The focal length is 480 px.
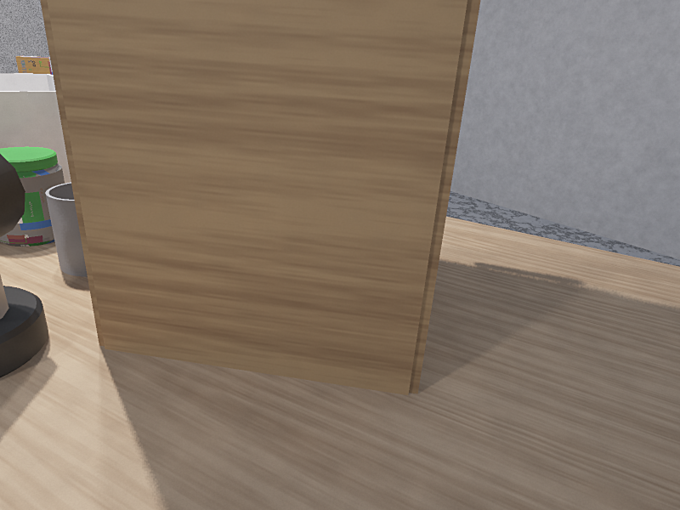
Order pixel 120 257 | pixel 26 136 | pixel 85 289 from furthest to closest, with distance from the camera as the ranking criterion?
pixel 26 136 > pixel 85 289 > pixel 120 257

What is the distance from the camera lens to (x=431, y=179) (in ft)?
1.033

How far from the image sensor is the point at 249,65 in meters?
0.304

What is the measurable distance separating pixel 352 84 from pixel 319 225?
0.098m

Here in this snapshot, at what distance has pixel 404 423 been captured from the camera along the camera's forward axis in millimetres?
357

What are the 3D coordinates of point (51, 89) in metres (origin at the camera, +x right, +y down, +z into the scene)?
(-0.556, -0.318, 0.916)

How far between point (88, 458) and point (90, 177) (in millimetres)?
197

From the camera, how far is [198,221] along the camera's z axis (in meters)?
0.354

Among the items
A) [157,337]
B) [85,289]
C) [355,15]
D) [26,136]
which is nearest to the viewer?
[355,15]

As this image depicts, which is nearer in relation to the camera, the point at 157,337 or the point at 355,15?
the point at 355,15

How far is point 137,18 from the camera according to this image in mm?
304

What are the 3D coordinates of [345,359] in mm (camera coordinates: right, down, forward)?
(4, 84, 382)

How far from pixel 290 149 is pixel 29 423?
0.265m

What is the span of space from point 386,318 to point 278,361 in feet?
0.329

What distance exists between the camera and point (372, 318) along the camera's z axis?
0.363m

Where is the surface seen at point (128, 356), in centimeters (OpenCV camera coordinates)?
(-18.2, 8.8, 41.0)

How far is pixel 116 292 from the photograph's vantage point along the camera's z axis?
0.392 m

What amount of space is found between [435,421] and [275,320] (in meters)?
0.145

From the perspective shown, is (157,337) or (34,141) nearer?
(157,337)

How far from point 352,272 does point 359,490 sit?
14.5 cm

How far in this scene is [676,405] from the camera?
15.54 inches

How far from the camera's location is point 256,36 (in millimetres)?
297
